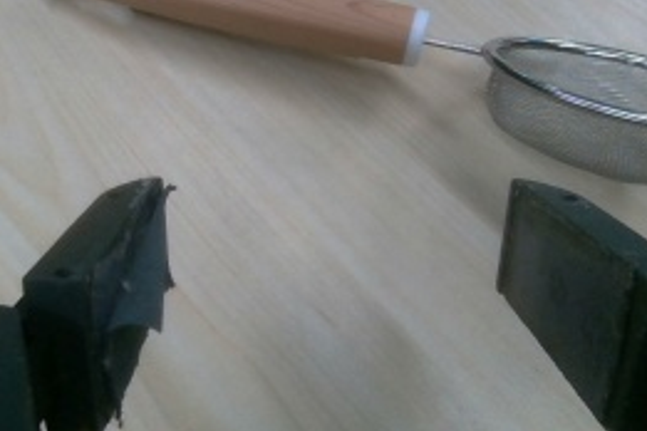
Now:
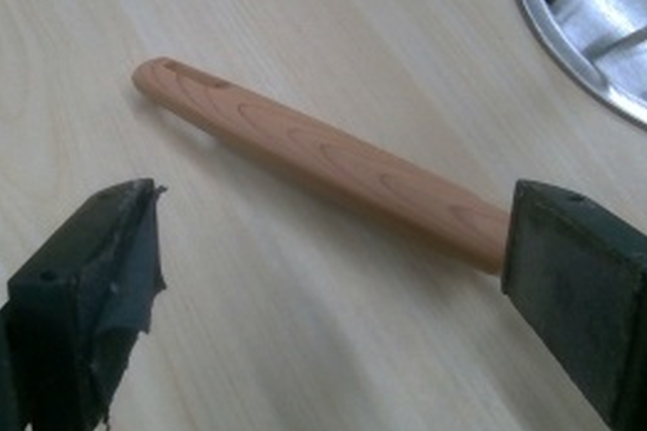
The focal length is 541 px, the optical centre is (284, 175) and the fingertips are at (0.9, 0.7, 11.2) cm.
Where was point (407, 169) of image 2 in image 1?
out of view
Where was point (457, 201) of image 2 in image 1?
out of view
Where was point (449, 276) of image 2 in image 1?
[369, 88]
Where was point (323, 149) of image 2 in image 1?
out of view
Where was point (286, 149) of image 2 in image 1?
out of view
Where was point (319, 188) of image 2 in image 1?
[227, 21]
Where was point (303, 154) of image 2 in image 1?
out of view
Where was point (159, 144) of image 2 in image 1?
[77, 27]
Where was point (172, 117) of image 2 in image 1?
[85, 1]
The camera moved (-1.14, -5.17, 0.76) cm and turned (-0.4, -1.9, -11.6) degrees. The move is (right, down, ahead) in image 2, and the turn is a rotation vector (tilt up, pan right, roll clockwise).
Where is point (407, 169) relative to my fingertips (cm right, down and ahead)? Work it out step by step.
Match in image 1: out of view, so can't triangulate
Depth ≈ 14.5 cm
Right of the camera = (x − centre x) × depth / focal length = (407 − 284) × 14.5 / 541 = 3.3 cm
Down from the camera = (y − centre y) × depth / focal length = (169 − 175) × 14.5 / 541 = -0.2 cm
Offset = (right, down, depth) − fingertips = (3.3, -0.2, 14.5) − (0.9, 0.7, 11.2) = (2.4, -0.9, 3.3) cm
Would the fingertips close on that exact spot? no
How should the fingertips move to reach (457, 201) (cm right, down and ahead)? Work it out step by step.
Match in image 1: out of view, so can't triangulate
Depth ≈ 14.0 cm
Right of the camera = (x − centre x) × depth / focal length = (457 − 284) × 14.0 / 541 = 4.5 cm
Down from the camera = (y − centre y) × depth / focal length = (201 − 175) × 14.0 / 541 = 0.7 cm
Offset = (right, down, depth) − fingertips = (4.5, 0.7, 14.0) − (0.9, 0.7, 11.2) = (3.6, 0.0, 2.8) cm
Would the fingertips close on that exact spot? no
